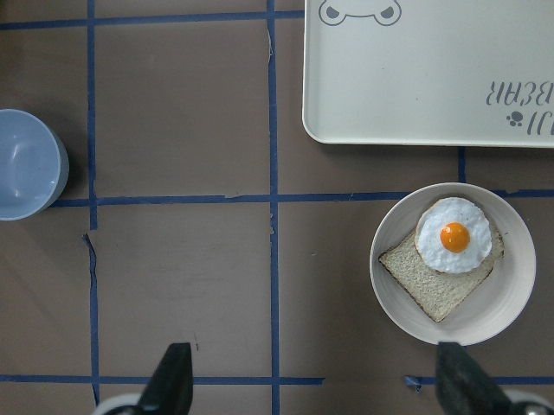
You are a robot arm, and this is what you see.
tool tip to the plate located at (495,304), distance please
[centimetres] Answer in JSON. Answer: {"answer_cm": 43.0}
